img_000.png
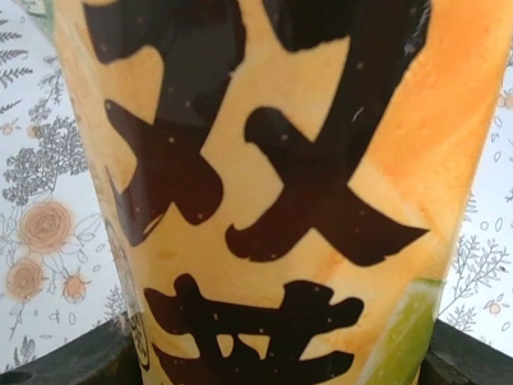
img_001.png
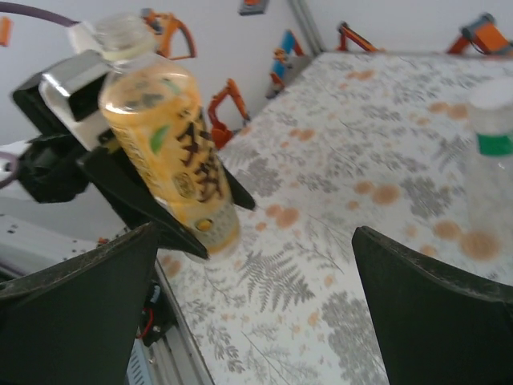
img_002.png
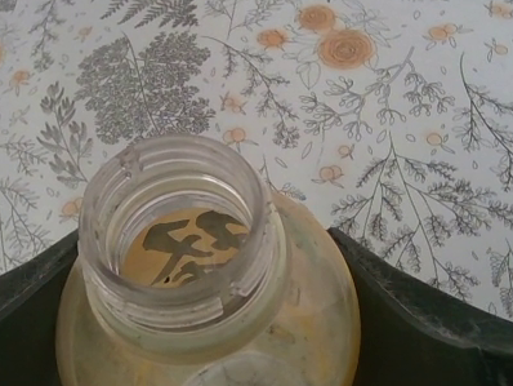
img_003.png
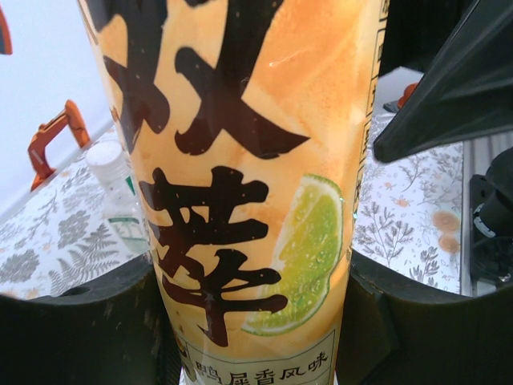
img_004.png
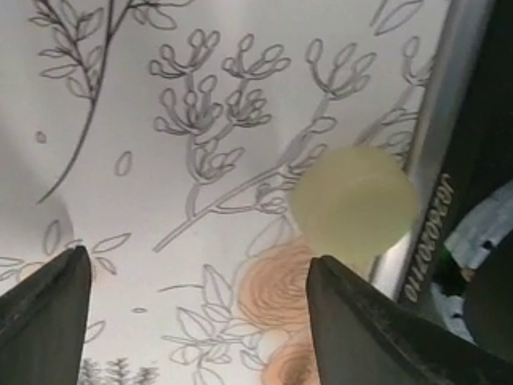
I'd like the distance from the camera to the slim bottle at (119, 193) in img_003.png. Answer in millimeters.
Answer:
345mm.
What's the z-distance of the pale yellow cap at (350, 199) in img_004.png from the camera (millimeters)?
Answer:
153mm.
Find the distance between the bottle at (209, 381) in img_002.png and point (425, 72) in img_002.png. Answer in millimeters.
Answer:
306mm.
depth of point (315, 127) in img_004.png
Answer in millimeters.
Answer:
152mm.
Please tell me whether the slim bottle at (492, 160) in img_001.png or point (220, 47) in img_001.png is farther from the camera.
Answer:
Point (220, 47) in img_001.png.
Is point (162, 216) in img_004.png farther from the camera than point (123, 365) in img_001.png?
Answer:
Yes.
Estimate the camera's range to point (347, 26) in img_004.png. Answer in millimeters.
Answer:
138mm.
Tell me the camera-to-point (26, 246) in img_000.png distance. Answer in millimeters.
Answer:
382mm.
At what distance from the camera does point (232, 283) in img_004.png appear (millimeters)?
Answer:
178mm.
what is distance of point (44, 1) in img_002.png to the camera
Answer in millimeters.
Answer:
448mm.
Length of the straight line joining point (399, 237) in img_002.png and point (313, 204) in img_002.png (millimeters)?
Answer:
51mm.
